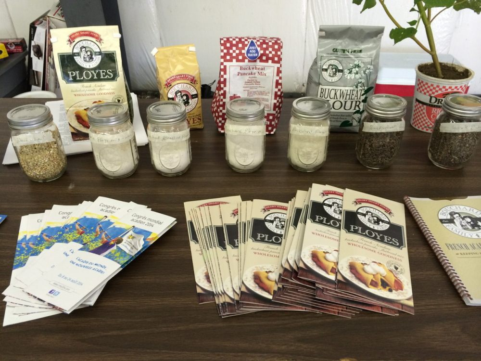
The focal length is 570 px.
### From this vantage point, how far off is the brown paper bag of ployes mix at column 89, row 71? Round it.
99 centimetres.

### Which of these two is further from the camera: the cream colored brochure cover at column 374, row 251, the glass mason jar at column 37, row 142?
The glass mason jar.

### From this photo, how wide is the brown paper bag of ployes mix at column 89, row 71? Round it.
11 centimetres.

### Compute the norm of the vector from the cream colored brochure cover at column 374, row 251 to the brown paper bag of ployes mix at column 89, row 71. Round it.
57 centimetres.

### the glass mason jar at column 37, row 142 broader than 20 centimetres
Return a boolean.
False

